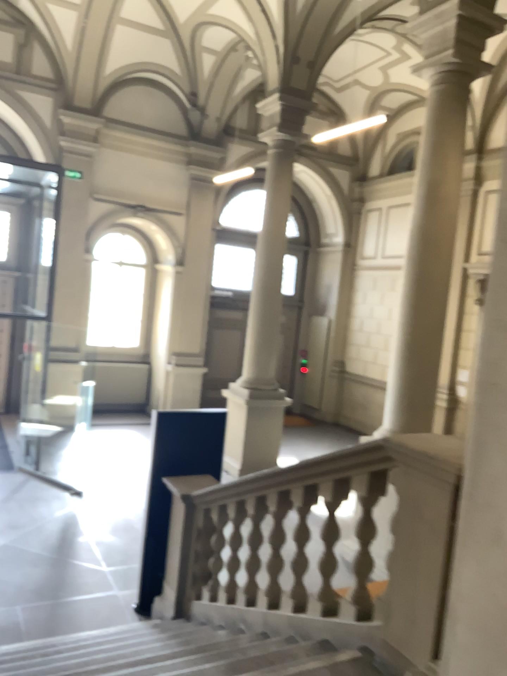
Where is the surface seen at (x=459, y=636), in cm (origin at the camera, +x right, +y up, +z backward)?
(67, -99, -184)

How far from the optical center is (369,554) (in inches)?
109

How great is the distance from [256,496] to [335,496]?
0.74 m

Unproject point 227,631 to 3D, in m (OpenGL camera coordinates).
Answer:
(-0.15, -1.82, -3.45)

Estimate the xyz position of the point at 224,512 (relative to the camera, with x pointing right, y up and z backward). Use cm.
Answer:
(-20, -133, -416)

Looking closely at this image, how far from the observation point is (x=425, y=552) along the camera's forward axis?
2.33m

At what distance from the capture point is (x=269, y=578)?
3.63m

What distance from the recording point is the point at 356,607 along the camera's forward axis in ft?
9.36

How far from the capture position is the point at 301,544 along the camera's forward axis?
3.39 metres

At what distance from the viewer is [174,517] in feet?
15.7

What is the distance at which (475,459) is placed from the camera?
5.98ft

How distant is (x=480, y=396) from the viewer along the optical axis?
5.87 feet

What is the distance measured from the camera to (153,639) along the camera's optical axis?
357 cm

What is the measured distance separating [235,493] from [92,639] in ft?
4.24
